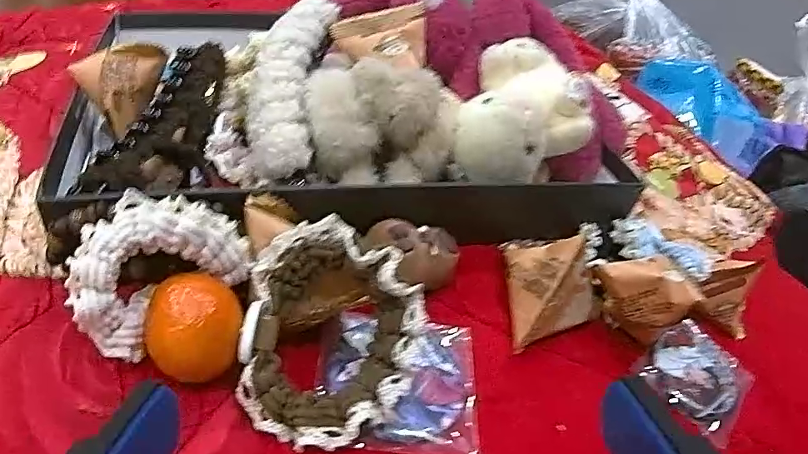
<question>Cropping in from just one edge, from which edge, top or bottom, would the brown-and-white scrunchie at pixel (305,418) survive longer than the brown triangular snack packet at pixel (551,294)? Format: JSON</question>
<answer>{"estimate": "top"}</answer>
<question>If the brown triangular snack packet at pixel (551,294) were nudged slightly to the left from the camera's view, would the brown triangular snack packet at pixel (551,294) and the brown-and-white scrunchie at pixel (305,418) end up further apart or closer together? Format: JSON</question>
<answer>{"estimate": "closer together"}</answer>
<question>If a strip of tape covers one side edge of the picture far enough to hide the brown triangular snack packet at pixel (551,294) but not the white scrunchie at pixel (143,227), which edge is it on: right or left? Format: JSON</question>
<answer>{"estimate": "right"}</answer>
